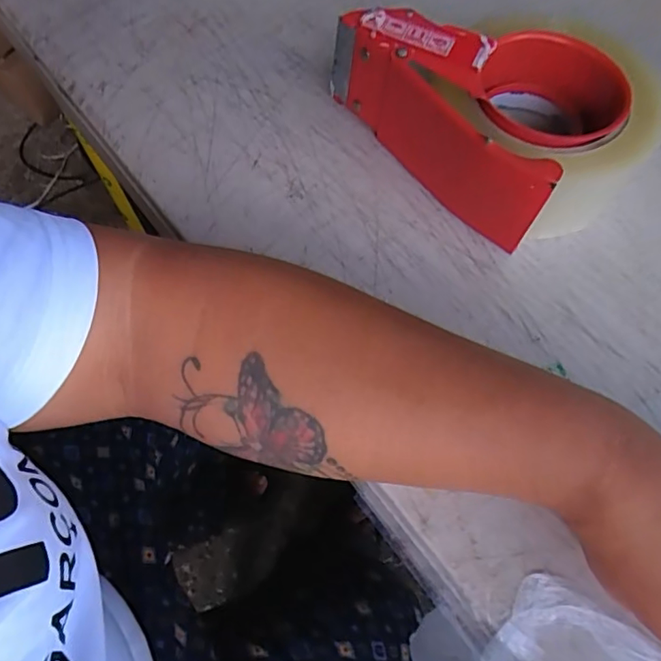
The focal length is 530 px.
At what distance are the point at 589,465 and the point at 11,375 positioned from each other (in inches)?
8.38

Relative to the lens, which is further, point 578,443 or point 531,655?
point 531,655

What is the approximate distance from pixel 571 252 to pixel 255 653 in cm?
35.2

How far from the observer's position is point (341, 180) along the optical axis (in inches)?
12.65

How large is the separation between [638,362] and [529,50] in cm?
17.7

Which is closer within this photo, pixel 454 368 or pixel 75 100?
pixel 454 368

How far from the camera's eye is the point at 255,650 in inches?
15.43

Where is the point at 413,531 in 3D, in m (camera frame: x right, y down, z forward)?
(0.038, 0.092, 0.245)

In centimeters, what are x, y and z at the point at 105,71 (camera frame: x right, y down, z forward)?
(-15.5, -17.9, 35.3)

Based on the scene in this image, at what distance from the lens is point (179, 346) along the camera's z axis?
0.212 metres

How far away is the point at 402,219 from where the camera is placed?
306 mm

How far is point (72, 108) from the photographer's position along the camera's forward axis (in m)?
0.357

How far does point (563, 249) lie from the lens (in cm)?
30.0

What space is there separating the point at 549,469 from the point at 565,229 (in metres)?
0.157

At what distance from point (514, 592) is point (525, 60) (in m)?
0.274

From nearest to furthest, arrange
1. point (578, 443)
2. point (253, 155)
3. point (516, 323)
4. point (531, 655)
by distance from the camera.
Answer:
point (578, 443) < point (531, 655) < point (516, 323) < point (253, 155)

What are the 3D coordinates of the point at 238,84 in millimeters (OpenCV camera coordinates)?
(-62, -164, 347)

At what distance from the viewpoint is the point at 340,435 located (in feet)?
0.679

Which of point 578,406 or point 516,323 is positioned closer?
point 578,406

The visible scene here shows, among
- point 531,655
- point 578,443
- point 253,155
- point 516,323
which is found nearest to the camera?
point 578,443

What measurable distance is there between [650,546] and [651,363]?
0.119 metres

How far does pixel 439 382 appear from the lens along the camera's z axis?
0.206 m

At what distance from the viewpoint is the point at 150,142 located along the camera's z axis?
332 millimetres
